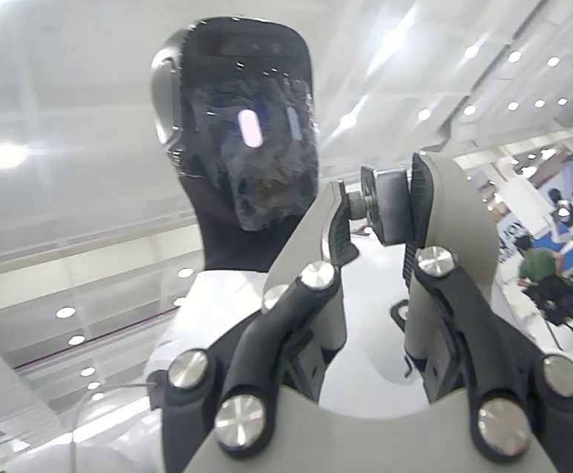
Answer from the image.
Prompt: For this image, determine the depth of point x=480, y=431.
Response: About 2.2 inches.

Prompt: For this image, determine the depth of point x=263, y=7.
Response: About 125.7 inches.

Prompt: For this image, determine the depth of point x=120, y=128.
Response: About 145.4 inches.

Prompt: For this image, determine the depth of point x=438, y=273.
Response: About 3.3 inches.

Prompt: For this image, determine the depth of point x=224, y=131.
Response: About 13.7 inches.

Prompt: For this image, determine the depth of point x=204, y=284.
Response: About 14.9 inches.

